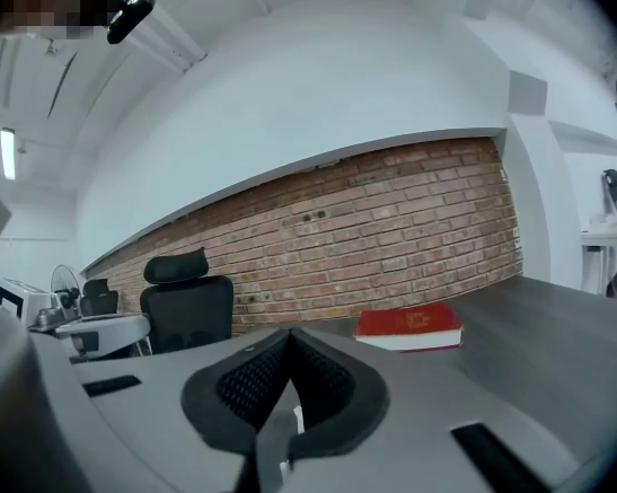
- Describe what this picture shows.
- A wide-angle view past a black gripper shows a red book on a grey table, with a black office chair, a desk and a fan in front of a brick and white wall.
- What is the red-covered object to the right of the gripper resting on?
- A grey table
- i need the depth for the spot at pixel (230, 150)
(Unit: m) Roughly is fine.
- 0.77 m.
- How far off is the spot at pixel (425, 267) from whoever took this picture in m? Roughly is fine.
- 0.72 m.
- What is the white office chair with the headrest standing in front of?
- The office chair with the headrest is black, not white, and it stands in front of a brick wall.
